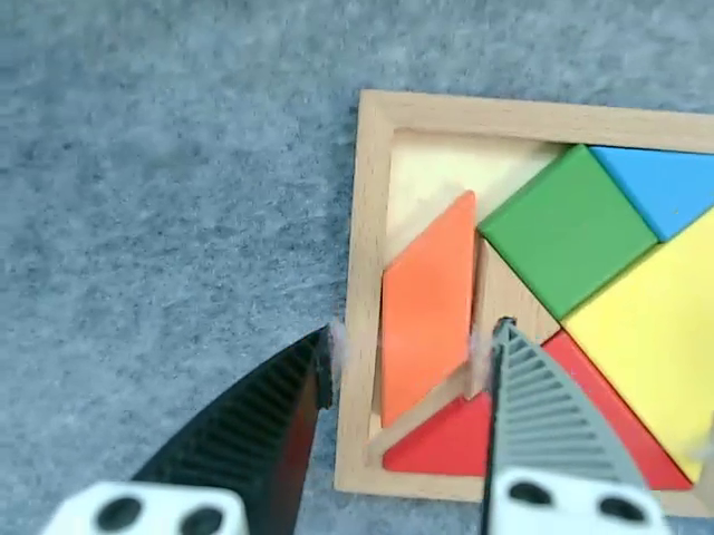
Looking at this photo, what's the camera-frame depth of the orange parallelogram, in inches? Approx. 5.7 inches.
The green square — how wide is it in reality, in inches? Approx. 1.4 inches.
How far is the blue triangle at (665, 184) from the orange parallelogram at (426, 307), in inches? Approx. 2.9 inches.
